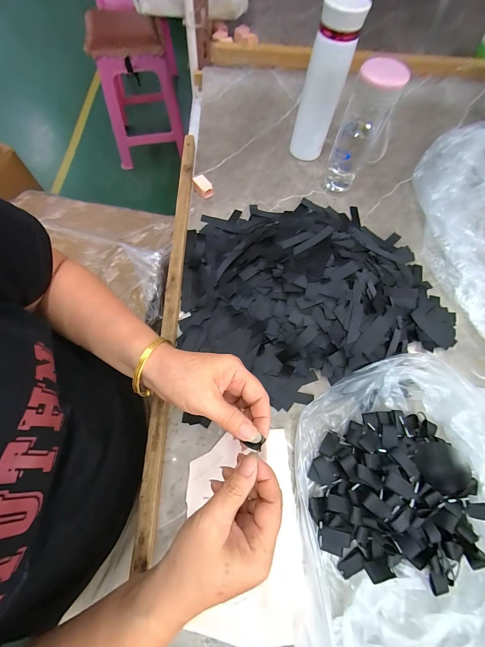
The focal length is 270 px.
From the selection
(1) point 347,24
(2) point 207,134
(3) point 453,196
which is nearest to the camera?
(1) point 347,24

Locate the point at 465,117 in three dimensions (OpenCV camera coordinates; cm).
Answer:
(52.5, -48.4, 63.3)

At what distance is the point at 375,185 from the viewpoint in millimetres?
538

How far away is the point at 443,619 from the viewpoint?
10.90 inches

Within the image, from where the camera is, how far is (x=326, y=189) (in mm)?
530

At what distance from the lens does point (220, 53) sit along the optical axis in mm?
620

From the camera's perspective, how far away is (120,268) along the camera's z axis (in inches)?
26.19

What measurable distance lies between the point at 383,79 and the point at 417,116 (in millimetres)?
363

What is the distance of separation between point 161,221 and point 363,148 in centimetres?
50.2

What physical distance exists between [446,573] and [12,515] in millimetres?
416

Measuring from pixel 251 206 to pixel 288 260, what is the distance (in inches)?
7.41

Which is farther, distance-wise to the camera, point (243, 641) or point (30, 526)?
point (243, 641)

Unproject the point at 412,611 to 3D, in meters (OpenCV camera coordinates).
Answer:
(0.175, 0.295, 0.286)

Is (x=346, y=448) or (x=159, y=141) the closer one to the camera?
(x=346, y=448)

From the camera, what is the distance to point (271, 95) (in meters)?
0.624

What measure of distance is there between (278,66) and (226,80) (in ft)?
0.439

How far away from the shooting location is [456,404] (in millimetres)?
342

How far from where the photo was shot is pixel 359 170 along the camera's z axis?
1.725ft

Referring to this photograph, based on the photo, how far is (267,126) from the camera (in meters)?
0.593

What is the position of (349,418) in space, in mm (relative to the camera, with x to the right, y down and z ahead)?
(139, 124, 357)

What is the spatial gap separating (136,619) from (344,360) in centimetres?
31.5

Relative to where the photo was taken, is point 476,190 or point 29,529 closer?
point 29,529

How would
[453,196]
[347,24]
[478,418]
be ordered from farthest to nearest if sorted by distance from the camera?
[453,196]
[347,24]
[478,418]
